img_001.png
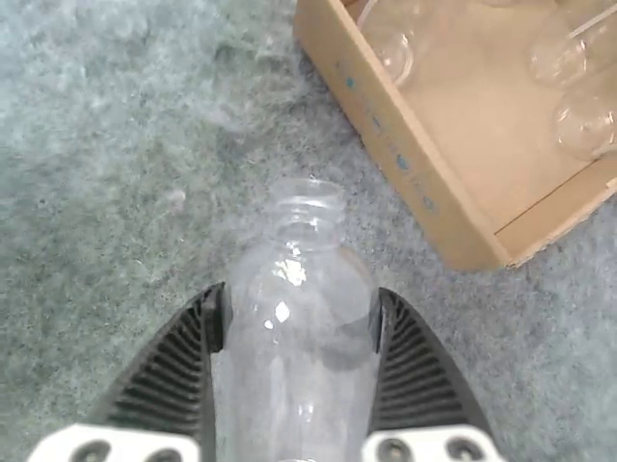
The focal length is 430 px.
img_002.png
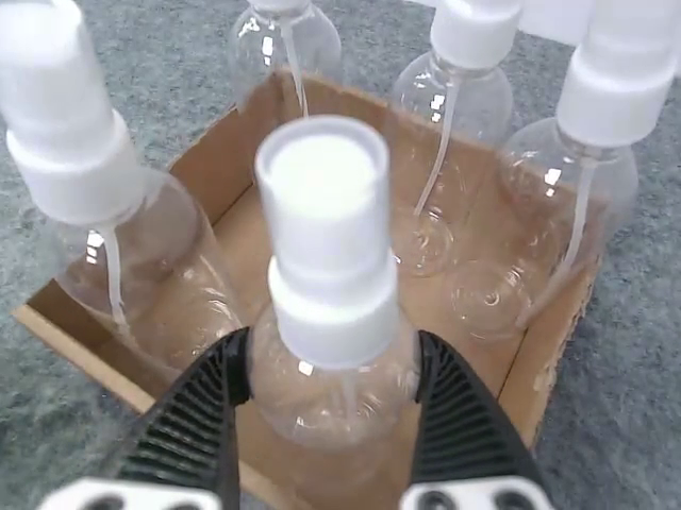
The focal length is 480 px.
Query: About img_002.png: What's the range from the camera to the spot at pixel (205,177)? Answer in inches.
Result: Roughly 8.5 in
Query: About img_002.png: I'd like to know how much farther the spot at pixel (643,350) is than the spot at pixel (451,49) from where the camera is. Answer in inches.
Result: Roughly 3.1 in
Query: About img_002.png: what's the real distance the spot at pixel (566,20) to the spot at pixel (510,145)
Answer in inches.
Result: Roughly 9.1 in
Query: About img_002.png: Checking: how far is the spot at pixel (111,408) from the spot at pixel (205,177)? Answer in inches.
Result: Roughly 4.1 in
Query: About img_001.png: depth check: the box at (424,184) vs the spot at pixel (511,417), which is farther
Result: The spot at pixel (511,417)
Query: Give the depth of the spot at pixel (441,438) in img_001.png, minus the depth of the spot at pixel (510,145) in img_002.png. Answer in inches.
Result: -3.1 in
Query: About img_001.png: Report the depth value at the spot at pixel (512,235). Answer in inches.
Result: Roughly 8.6 in
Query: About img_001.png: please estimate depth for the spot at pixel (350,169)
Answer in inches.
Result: Roughly 9.4 in
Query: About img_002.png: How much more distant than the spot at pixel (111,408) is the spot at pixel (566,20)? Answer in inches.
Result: Roughly 5.3 in
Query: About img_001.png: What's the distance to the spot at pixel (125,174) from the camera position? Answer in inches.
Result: Roughly 8.6 in
